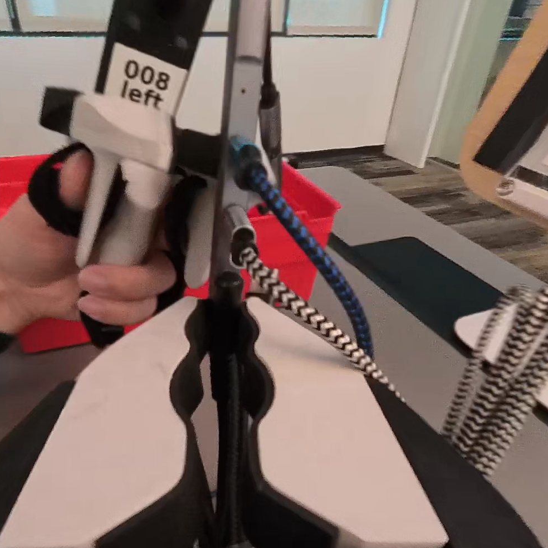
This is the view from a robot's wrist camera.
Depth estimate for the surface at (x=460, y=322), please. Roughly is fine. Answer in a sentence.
The camera sees the surface at (x=460, y=322) at a depth of 17 inches.
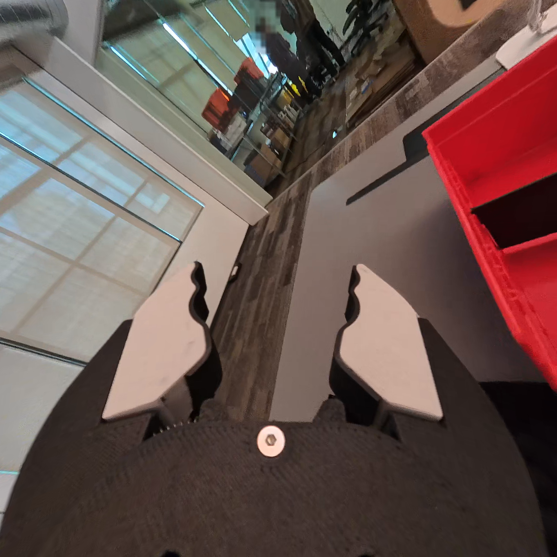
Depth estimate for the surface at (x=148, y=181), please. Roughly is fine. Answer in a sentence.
The camera sees the surface at (x=148, y=181) at a depth of 114 inches.
